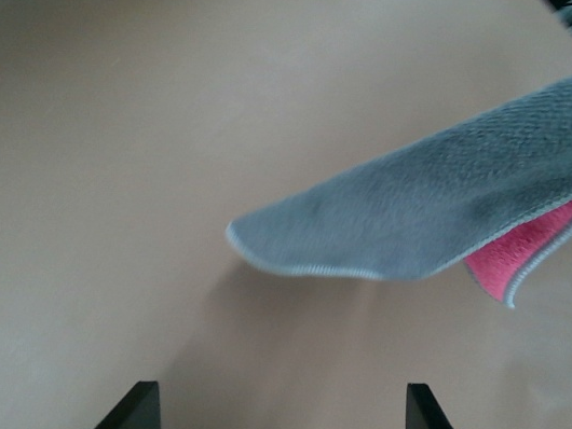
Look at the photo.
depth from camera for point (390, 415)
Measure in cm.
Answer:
41.6
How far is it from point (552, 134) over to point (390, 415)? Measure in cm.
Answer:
32.5
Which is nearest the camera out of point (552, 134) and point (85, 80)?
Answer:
point (552, 134)
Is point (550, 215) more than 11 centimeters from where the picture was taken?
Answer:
yes
